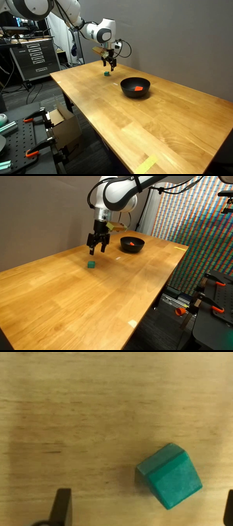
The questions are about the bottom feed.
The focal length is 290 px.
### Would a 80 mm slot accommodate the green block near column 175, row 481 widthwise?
yes

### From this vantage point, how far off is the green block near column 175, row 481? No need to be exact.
20 cm

